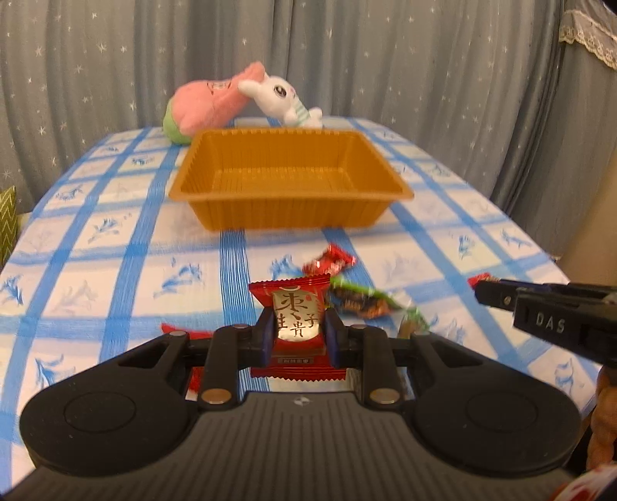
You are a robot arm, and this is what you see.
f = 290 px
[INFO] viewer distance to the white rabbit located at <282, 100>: 51.8 cm
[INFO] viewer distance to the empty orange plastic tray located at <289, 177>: 44.1 cm
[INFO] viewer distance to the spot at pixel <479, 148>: 100.8 cm
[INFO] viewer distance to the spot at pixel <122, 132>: 64.9 cm
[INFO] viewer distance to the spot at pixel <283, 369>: 13.4 cm
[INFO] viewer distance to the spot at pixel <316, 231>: 34.7 cm
